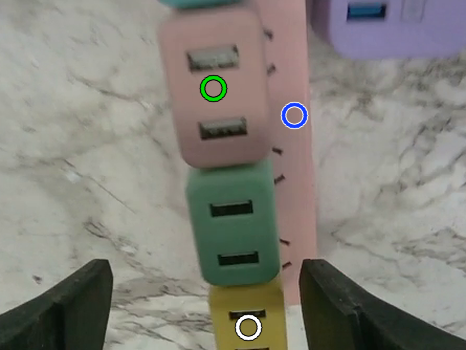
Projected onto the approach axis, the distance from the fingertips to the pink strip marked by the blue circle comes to 5cm.
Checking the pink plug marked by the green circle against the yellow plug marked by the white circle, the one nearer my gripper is the yellow plug.
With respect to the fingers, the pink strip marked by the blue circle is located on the right.
